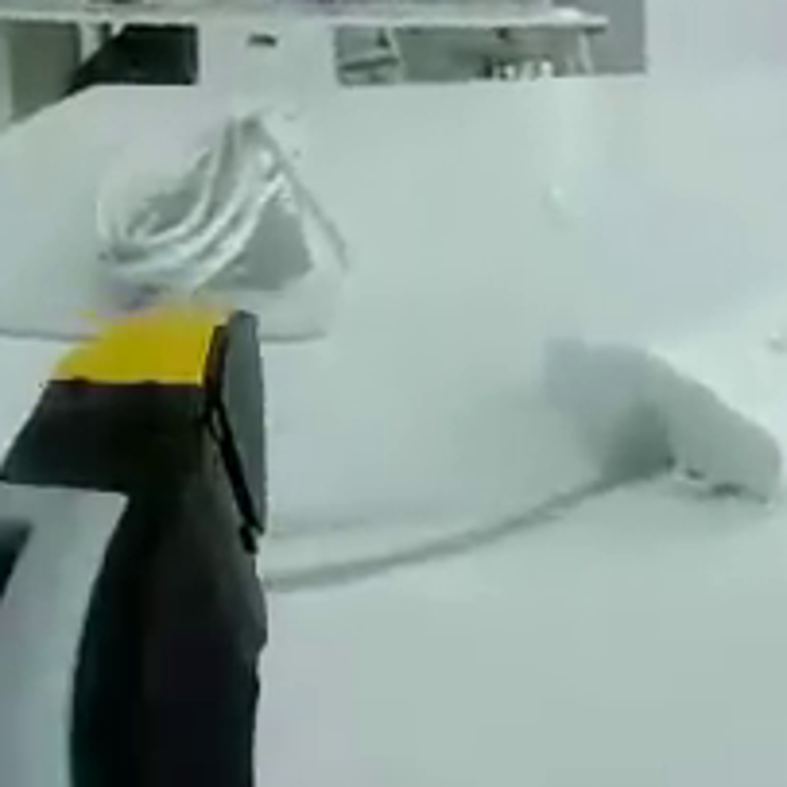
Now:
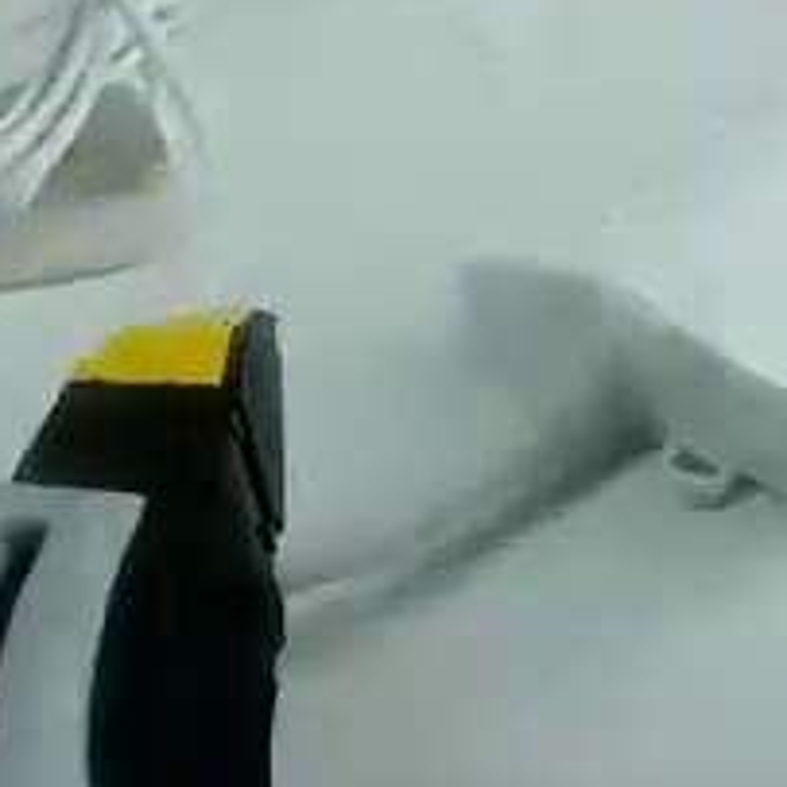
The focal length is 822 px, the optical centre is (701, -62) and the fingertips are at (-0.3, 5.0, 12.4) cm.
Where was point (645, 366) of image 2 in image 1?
[670, 409]
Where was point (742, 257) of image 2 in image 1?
[736, 347]
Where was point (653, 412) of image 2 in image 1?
[669, 439]
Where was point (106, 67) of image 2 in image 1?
[261, 192]
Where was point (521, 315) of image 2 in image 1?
[585, 378]
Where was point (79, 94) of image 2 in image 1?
[246, 213]
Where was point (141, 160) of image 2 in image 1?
[288, 269]
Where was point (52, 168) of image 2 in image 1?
[222, 266]
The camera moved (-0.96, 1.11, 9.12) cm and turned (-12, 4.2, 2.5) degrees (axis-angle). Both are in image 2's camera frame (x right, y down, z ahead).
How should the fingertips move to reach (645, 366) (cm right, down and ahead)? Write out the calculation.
Match in image 1: (670, 409)
Lens distortion: too large to triangulate
Estimated depth ~ 13.1 cm
Right of the camera ~ -1.0 cm
Down from the camera ~ 7.5 cm
Offset = (right, down, depth) - fingertips = (-1.0, 7.5, 13.1) - (-0.3, 5.0, 12.4) = (-0.7, 2.5, 0.7) cm
Between the fingers? no
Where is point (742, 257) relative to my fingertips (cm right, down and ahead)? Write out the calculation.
Match in image 1: (736, 347)
Lens distortion: too large to triangulate
Estimated depth ~ 14.6 cm
Right of the camera ~ 0.8 cm
Down from the camera ~ 6.0 cm
Offset = (right, down, depth) - fingertips = (0.8, 6.0, 14.6) - (-0.3, 5.0, 12.4) = (1.1, 1.0, 2.2) cm
Between the fingers? no
